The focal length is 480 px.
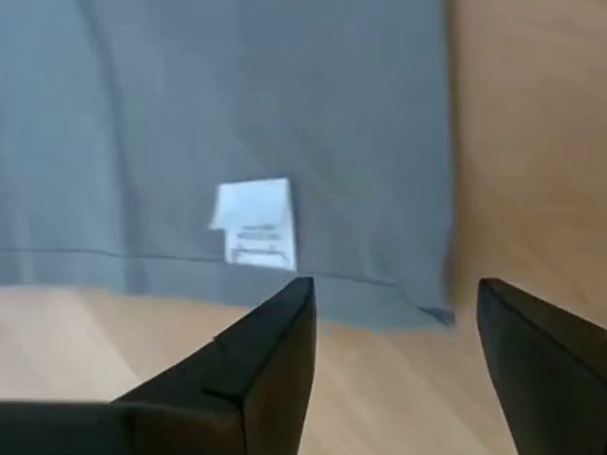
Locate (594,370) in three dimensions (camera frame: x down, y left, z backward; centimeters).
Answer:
(2.0, -4.0, -6.2)

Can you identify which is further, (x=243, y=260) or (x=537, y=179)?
(x=243, y=260)

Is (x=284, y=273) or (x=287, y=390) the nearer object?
(x=287, y=390)

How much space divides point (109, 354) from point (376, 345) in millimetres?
109

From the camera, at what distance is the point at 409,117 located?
0.117 meters

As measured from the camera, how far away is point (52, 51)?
17.6 centimetres

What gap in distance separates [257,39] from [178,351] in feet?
0.350

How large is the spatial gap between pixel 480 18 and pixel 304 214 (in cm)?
6.8

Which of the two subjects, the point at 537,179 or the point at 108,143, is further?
the point at 108,143

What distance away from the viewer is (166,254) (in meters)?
0.166

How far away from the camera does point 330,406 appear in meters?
0.147

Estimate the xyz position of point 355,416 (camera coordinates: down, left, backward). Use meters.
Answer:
(0.057, -0.016, -0.144)

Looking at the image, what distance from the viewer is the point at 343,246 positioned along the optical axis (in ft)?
0.439

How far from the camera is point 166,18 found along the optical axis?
0.489 ft

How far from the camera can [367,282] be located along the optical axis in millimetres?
132

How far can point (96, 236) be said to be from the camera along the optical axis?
18.1 centimetres

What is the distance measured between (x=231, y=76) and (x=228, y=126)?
1.4cm

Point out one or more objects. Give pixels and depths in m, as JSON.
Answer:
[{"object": "white label", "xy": [255, 224], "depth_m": 0.147}]
